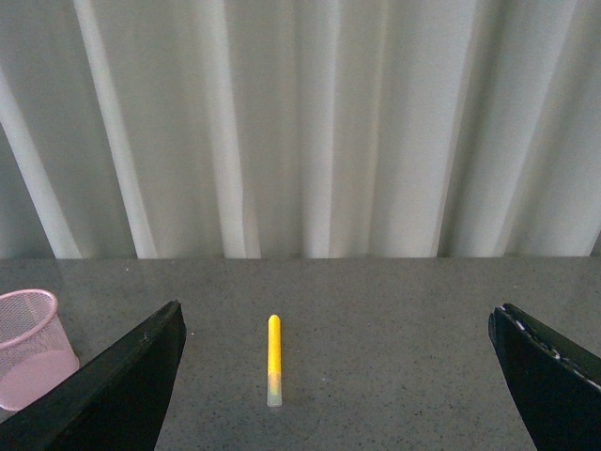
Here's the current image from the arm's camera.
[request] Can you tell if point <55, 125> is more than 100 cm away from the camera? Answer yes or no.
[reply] No.
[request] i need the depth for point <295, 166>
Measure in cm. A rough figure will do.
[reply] 61 cm.
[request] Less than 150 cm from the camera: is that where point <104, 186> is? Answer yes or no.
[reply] Yes.
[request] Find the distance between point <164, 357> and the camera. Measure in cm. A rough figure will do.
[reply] 9 cm.
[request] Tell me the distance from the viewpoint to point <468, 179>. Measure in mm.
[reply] 607 mm.
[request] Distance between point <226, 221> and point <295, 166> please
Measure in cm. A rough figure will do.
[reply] 15 cm.
